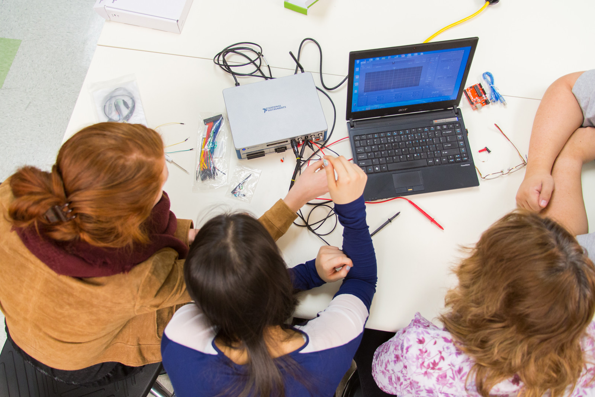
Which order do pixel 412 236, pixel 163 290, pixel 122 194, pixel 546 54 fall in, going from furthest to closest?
pixel 546 54 → pixel 412 236 → pixel 163 290 → pixel 122 194

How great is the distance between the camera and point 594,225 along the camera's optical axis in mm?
927

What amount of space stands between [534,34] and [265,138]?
98cm

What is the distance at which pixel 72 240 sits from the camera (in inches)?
24.3

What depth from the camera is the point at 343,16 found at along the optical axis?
1.16m

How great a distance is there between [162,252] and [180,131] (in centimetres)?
42

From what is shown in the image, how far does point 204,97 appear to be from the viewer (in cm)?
107

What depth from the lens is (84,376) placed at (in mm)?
859

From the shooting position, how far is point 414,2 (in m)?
1.17

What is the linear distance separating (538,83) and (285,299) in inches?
41.5

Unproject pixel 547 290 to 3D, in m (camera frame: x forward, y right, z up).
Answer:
(0.58, 0.43, -0.16)

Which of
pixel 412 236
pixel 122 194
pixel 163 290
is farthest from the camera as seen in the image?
pixel 412 236

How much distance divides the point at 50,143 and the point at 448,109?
1895 millimetres

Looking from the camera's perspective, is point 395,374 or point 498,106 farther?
point 498,106

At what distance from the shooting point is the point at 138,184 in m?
0.63

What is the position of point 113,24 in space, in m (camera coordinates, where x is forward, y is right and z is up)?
(1.15, -0.63, 0.59)

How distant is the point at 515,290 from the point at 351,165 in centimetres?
42

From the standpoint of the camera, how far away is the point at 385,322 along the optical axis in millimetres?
858

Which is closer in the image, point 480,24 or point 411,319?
point 411,319

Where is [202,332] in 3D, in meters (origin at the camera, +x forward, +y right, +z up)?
(0.68, -0.19, -0.27)

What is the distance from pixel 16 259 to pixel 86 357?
276mm

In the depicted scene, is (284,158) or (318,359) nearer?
(318,359)

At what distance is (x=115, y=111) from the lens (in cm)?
105
